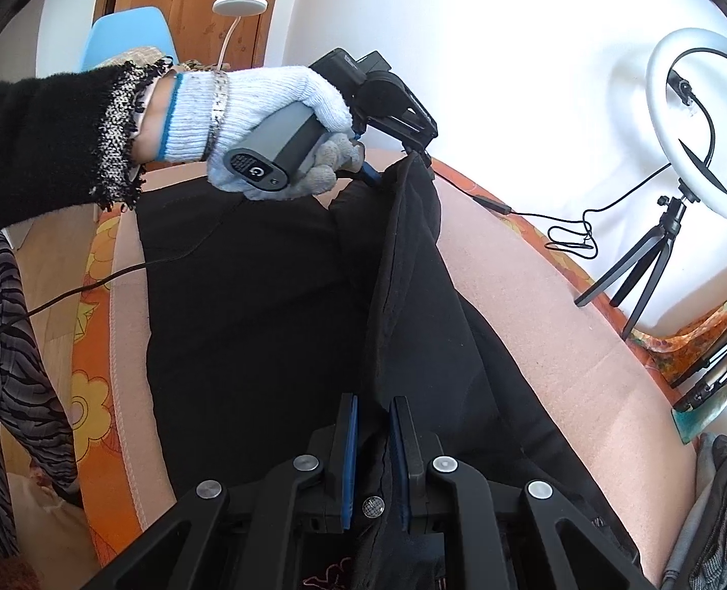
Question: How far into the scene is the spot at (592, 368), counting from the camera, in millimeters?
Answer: 259

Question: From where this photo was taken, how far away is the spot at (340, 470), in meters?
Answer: 0.069

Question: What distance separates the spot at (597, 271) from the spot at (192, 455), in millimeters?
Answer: 552

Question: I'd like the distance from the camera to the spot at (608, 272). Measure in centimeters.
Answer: 30.3

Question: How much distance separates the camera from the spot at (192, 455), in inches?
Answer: 5.4

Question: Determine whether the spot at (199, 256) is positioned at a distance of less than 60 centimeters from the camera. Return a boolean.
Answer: true

